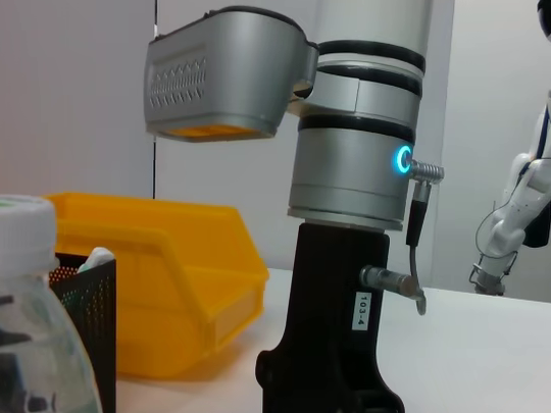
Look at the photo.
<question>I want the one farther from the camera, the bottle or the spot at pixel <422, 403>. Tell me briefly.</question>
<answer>My answer is the spot at pixel <422, 403>.</answer>
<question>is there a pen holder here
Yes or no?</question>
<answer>yes</answer>
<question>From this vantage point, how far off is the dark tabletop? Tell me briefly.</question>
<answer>This image doesn't seem to have a dark tabletop in it.</answer>
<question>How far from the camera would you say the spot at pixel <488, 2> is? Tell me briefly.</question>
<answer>That's 2.38 metres.</answer>
